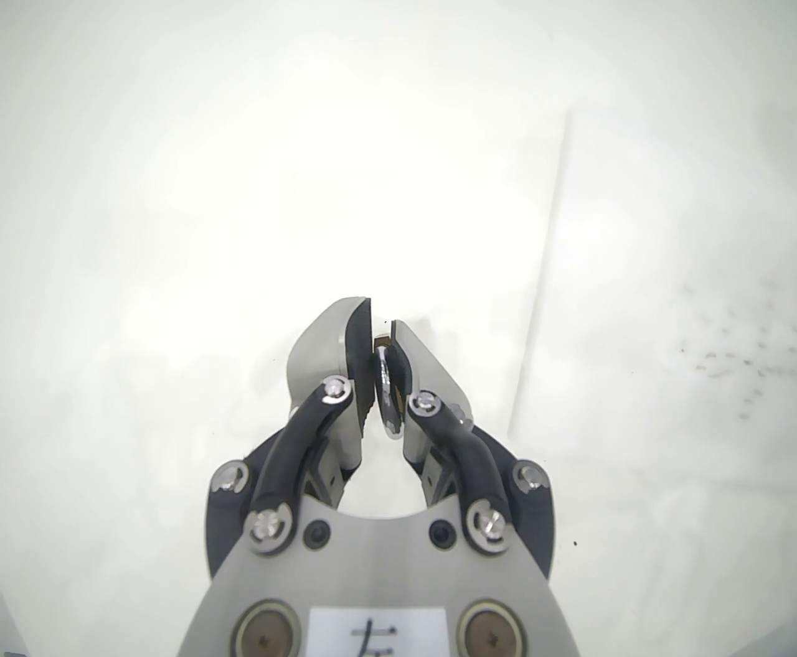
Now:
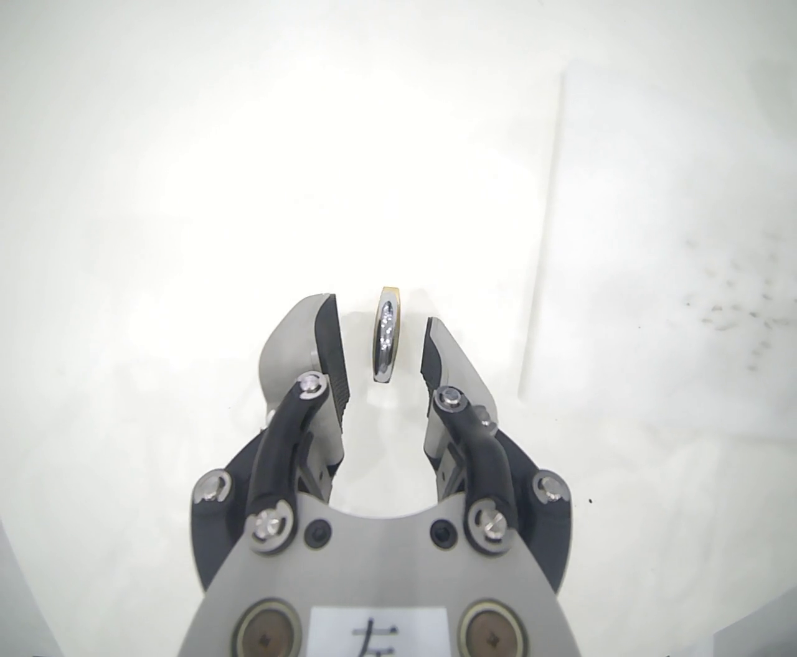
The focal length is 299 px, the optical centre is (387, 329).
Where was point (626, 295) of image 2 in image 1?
[621, 339]
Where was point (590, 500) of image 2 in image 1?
[575, 542]
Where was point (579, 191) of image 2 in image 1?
[578, 232]
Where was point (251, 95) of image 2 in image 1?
[253, 117]
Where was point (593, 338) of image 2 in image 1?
[585, 380]
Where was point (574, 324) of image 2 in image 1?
[567, 365]
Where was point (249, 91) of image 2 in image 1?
[251, 113]
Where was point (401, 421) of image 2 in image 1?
[388, 455]
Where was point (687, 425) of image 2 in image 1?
[675, 470]
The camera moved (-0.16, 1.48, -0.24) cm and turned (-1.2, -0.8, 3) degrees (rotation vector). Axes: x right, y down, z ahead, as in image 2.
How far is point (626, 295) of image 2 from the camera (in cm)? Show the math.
Same point in image 1: (621, 339)
Lens distortion: too large to triangulate
Estimated depth: about 16.7 cm
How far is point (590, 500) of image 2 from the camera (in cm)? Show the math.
Same point in image 1: (575, 542)
Lens distortion: too large to triangulate
Estimated depth: about 17.5 cm
